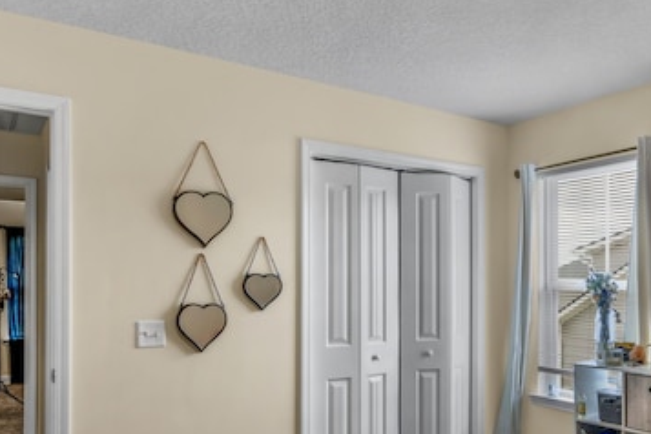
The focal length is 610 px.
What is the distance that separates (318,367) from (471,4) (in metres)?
2.08

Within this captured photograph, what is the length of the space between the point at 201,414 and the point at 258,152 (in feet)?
4.51

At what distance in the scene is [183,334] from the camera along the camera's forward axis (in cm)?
309

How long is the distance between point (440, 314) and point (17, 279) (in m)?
7.05

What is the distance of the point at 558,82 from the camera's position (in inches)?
132

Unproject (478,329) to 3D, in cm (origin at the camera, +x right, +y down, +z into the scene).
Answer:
(104, 76, 402)

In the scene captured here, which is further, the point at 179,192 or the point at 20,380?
the point at 20,380

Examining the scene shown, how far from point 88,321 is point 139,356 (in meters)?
0.27

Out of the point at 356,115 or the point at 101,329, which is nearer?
the point at 101,329

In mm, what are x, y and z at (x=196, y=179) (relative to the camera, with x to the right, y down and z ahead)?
(-620, -174, 3220)

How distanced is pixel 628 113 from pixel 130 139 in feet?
8.72

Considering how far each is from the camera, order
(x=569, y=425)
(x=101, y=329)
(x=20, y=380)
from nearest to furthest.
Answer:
(x=101, y=329), (x=569, y=425), (x=20, y=380)

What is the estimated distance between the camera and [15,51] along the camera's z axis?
291 centimetres

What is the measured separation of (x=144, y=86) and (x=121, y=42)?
208 millimetres

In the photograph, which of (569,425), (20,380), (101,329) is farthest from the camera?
(20,380)

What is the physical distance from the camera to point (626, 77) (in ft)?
10.5

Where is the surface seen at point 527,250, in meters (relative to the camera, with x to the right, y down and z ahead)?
(1.34, 0.22, 3.91)

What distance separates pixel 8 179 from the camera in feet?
15.9

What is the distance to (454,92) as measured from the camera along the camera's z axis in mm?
3604

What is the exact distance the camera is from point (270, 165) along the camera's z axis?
3.42 metres

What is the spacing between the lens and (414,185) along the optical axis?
3920 millimetres

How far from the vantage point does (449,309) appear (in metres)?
3.89

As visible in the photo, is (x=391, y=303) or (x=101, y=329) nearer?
(x=101, y=329)
